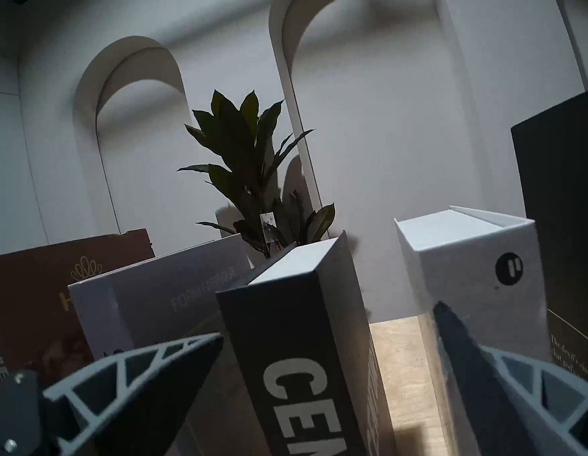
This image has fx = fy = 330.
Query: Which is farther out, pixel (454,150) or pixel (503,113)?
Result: Pixel (454,150)
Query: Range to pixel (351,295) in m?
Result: 0.21 m
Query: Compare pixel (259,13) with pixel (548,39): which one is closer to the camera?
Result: Pixel (548,39)
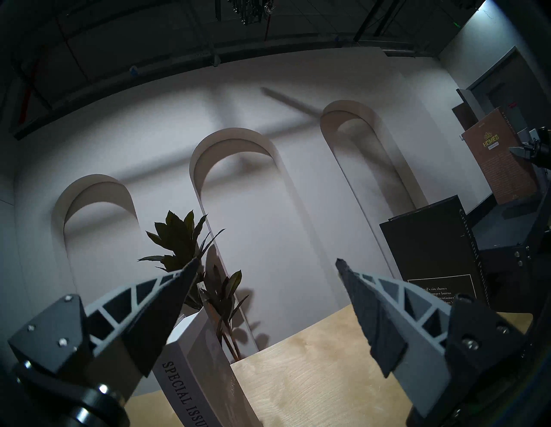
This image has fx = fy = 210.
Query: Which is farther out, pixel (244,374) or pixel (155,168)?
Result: Pixel (155,168)
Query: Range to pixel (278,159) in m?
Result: 1.93 m
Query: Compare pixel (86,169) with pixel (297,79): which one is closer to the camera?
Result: Pixel (86,169)
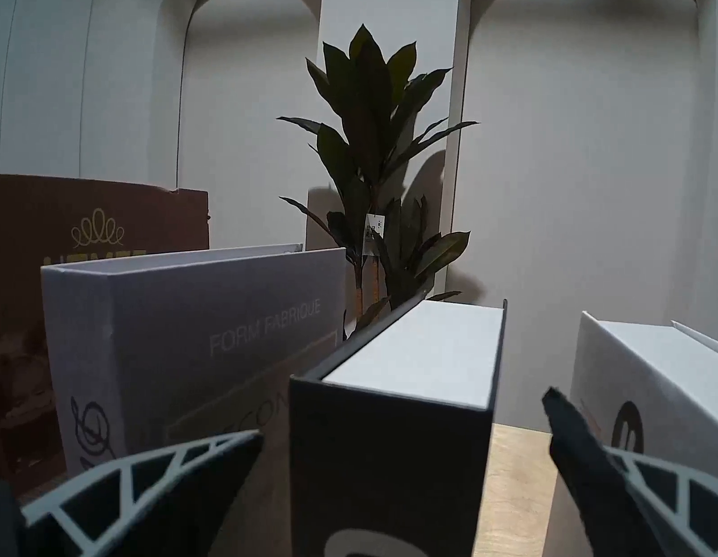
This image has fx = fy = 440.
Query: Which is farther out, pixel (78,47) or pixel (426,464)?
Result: Pixel (78,47)
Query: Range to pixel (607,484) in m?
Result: 0.07 m
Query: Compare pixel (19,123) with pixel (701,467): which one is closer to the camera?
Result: Pixel (701,467)
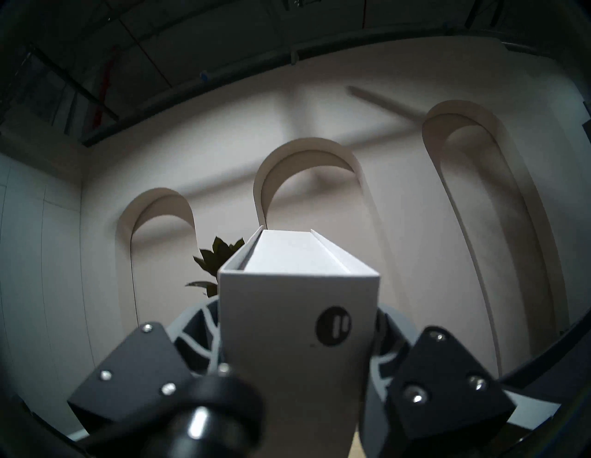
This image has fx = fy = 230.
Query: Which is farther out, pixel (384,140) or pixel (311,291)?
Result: Pixel (384,140)
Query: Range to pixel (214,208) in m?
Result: 1.65 m
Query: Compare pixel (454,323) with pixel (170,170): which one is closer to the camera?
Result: Pixel (454,323)
